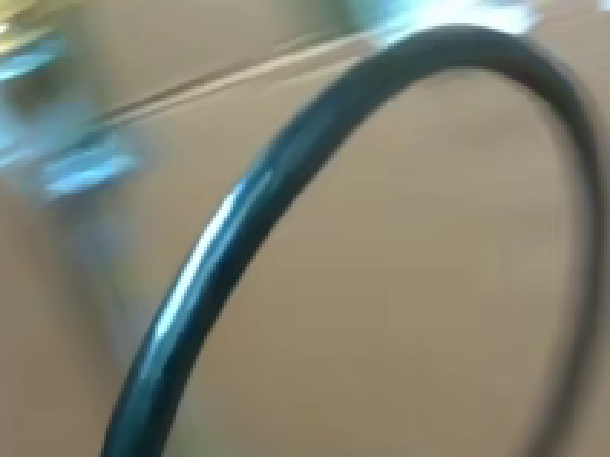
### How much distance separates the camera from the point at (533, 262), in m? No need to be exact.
The depth is 0.53 m.

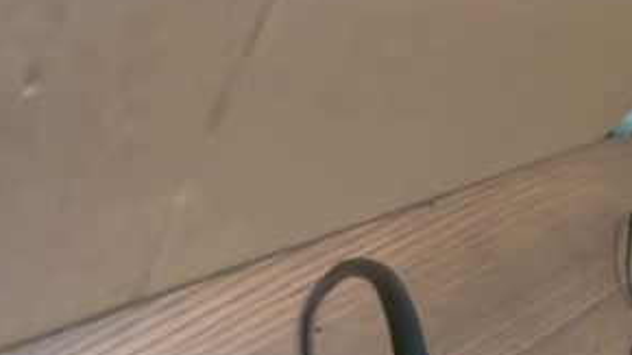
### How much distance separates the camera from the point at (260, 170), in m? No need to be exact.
The depth is 0.45 m.

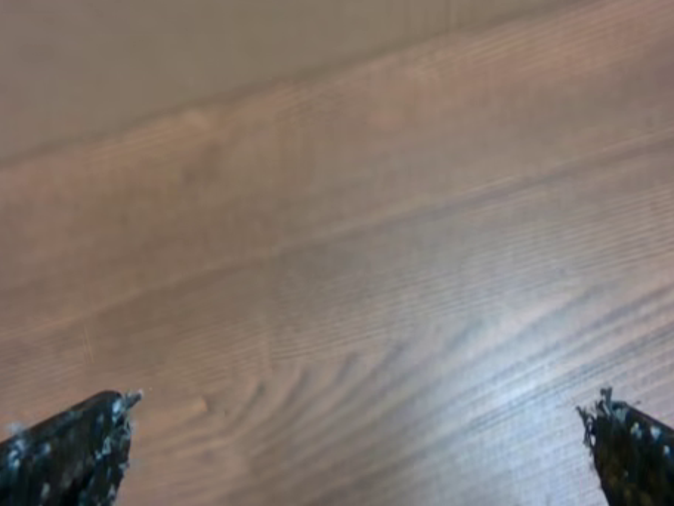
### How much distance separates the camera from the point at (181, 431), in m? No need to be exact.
The depth is 0.32 m.

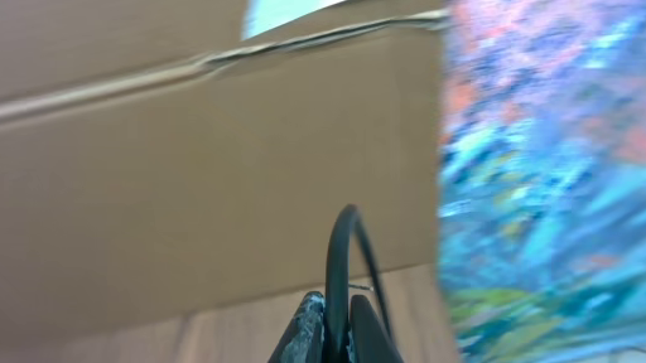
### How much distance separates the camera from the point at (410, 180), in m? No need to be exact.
The depth is 0.50 m.

